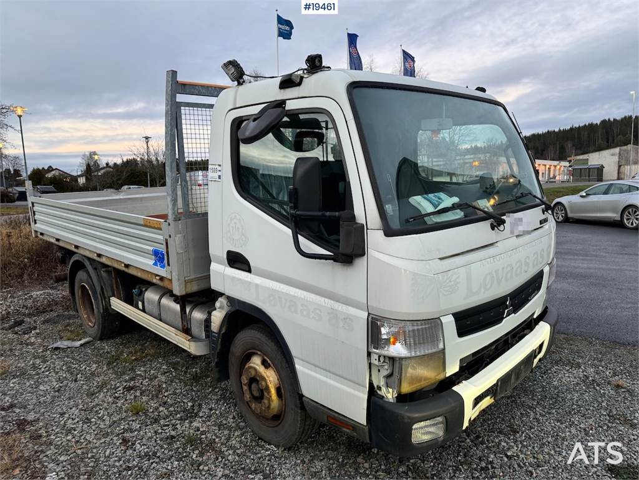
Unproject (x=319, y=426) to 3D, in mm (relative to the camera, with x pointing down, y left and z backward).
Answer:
(1338, -2, -3080)

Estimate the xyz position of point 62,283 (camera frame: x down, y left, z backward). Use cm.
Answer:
(78, 460, -768)

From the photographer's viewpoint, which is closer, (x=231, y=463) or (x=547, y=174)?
(x=231, y=463)

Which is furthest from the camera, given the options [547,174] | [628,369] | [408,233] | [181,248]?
[547,174]

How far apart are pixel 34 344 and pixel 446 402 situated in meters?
5.00

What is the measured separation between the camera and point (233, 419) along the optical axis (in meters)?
3.42

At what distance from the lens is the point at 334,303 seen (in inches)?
93.2

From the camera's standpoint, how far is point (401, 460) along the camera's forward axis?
9.42 feet

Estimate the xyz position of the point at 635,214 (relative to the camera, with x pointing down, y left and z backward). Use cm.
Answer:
(-72, -905, -1227)

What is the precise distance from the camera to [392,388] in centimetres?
219

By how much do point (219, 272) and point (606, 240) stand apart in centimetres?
1095

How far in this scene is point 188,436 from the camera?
323cm

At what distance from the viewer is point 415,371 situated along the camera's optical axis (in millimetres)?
2184

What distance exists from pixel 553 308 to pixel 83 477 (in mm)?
3657

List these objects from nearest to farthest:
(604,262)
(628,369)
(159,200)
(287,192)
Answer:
(287,192) → (628,369) → (159,200) → (604,262)

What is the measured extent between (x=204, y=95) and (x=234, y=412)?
260 cm

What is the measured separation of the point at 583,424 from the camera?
126 inches

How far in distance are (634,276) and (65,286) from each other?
9.79m

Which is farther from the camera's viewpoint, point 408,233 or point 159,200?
point 159,200

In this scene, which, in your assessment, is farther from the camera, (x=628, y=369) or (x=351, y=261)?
(x=628, y=369)

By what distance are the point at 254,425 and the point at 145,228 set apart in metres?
1.88

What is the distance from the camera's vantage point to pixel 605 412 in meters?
3.36

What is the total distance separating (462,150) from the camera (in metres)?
2.79
